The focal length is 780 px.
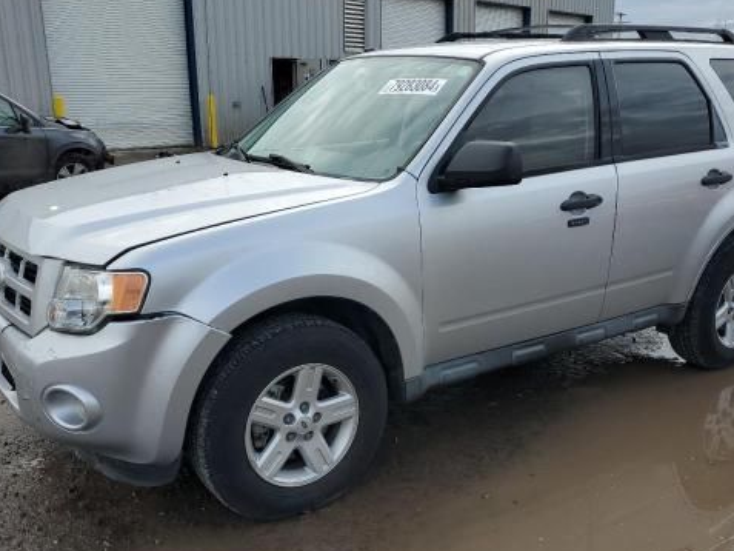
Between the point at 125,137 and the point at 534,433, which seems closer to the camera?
the point at 534,433

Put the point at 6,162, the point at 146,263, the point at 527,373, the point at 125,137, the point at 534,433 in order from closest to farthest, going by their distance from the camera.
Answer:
the point at 146,263 → the point at 534,433 → the point at 527,373 → the point at 6,162 → the point at 125,137

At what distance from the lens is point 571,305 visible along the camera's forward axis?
384 centimetres

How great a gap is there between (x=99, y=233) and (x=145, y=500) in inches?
47.0

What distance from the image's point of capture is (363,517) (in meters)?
3.17

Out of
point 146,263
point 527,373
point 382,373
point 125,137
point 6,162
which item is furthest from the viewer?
point 125,137

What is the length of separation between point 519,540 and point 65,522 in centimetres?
179

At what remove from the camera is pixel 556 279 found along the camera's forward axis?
3.70 m

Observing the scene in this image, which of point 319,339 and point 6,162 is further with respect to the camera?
point 6,162

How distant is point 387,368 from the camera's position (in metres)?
3.36

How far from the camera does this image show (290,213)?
9.68 ft

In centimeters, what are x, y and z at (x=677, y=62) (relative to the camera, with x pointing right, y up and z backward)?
(173, 119, -432)

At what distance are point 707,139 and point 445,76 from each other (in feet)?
5.52

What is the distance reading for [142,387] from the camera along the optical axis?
2668 mm

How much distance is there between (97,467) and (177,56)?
551 inches

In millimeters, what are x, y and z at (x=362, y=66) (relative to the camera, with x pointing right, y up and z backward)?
(-24, 1121, -4183)

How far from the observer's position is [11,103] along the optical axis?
33.2 ft

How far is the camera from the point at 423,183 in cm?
326

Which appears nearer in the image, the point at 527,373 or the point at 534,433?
the point at 534,433

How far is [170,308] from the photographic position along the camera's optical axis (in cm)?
266

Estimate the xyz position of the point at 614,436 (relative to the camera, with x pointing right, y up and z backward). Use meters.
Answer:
(1.25, -0.81, -3.91)

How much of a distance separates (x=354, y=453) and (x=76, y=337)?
1201 mm

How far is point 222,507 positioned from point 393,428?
1.07 meters
